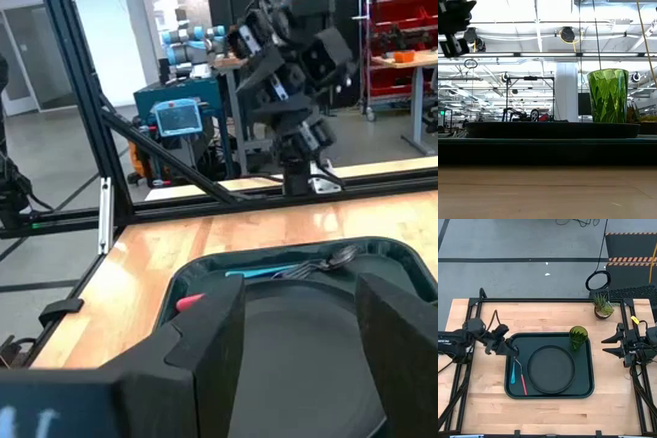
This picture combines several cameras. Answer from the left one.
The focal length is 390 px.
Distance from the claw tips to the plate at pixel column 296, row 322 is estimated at 35.1 cm.
